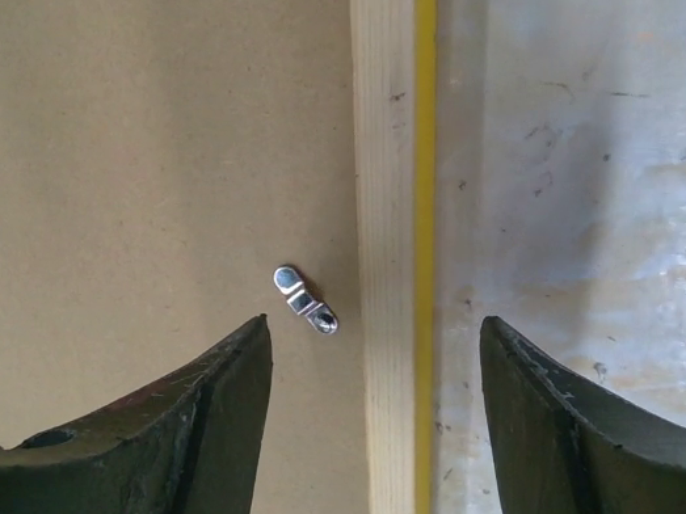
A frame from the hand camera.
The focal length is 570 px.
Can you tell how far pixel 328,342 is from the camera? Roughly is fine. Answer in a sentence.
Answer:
The distance from the camera to pixel 328,342 is 18 centimeters.
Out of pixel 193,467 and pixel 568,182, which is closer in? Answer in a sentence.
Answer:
In this photo, of pixel 193,467 and pixel 568,182, the one closer to the camera is pixel 193,467.
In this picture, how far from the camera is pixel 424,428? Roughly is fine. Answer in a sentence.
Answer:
Pixel 424,428 has a depth from the camera of 18 centimeters.
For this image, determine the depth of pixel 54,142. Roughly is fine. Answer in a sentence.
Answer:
The estimated depth of pixel 54,142 from the camera is 18 centimeters.
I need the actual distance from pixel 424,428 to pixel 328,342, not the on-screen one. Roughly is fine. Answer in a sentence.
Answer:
The vector from pixel 424,428 to pixel 328,342 has a length of 4 centimeters.
